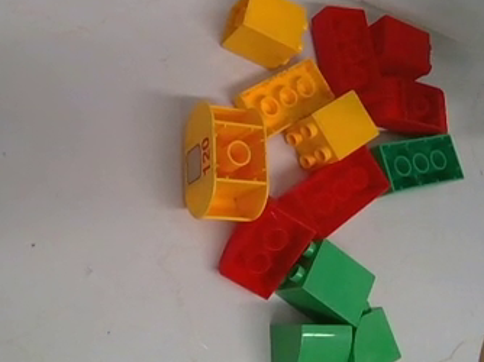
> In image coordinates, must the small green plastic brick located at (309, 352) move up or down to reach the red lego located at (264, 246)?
up
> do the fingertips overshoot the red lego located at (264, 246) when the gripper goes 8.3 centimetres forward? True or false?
false
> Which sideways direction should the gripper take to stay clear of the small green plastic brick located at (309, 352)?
left
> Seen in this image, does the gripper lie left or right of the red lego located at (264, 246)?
left
